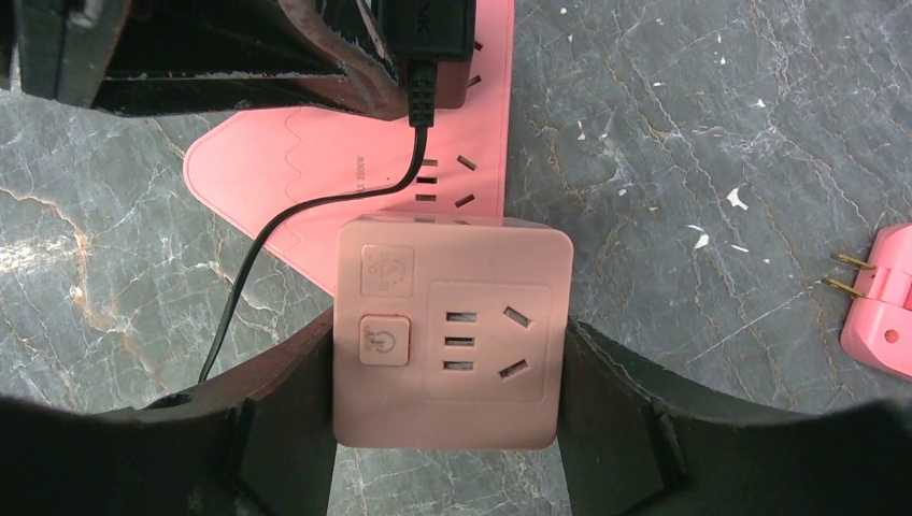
**Where along the depth axis is the small pink adapter at pixel column 875, row 339, counting from the camera? (in millimeters) No need to be exact.**
About 191 mm.

**The small pink adapter at pixel column 875, row 339: left or right of the hand?**
Right.

**Depth to the pink socket block at pixel column 454, row 290, please. (in millimeters) No need to be exact.**
About 116 mm.

